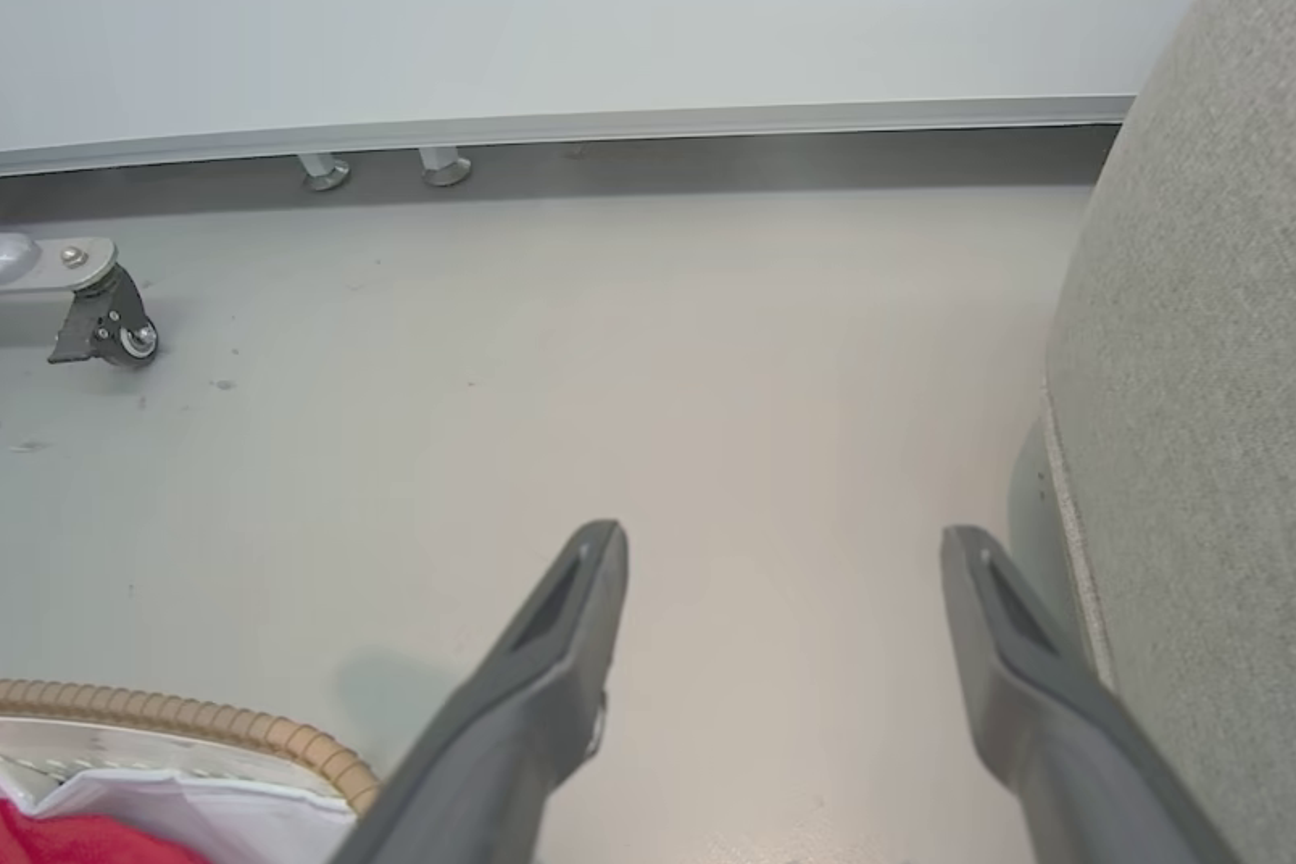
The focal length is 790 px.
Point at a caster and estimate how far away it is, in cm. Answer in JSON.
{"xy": [105, 332], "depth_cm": 49.8}
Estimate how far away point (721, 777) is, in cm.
36.4
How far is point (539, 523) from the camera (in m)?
0.45
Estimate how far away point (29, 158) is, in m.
0.57
